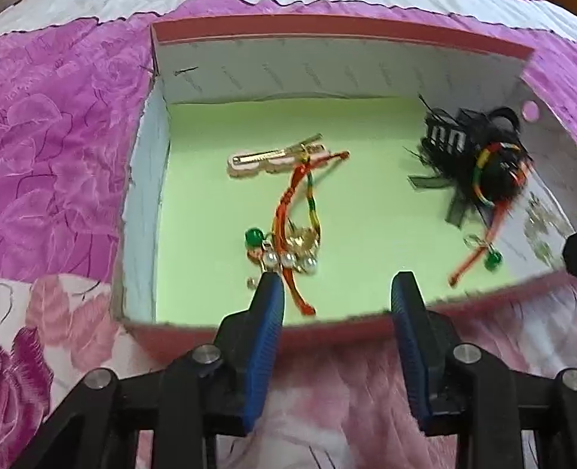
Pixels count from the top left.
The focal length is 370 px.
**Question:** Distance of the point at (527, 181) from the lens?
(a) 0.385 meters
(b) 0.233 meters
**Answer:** b

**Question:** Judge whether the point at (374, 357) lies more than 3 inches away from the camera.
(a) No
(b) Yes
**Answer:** b

